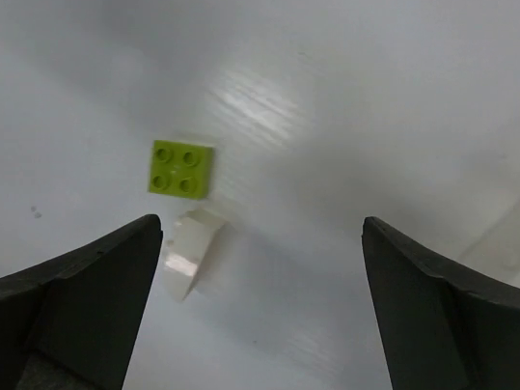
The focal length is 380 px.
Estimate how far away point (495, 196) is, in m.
0.23
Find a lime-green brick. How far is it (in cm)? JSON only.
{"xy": [179, 164], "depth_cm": 22.2}
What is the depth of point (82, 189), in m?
0.24
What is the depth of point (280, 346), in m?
0.24
